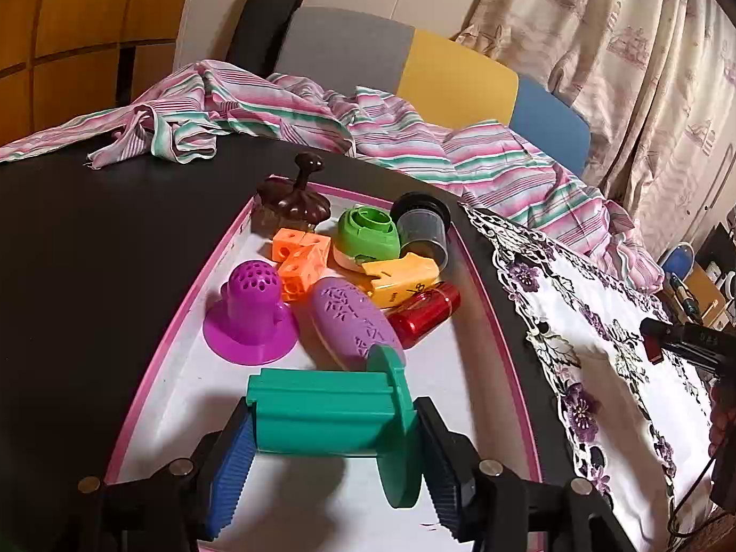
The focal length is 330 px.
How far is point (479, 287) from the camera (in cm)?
23.7
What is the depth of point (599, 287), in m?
0.448
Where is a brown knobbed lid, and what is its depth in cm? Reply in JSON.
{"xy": [293, 199], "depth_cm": 24.2}
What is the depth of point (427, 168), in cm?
61.9
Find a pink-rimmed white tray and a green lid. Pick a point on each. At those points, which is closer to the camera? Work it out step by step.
Pink-rimmed white tray: pixel (171, 348), depth ≈ 14.3 cm
Green lid: pixel (369, 233), depth ≈ 23.4 cm
Comparison: 14.3 < 23.4
Answer: pink-rimmed white tray
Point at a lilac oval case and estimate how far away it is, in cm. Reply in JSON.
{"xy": [355, 325], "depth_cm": 17.6}
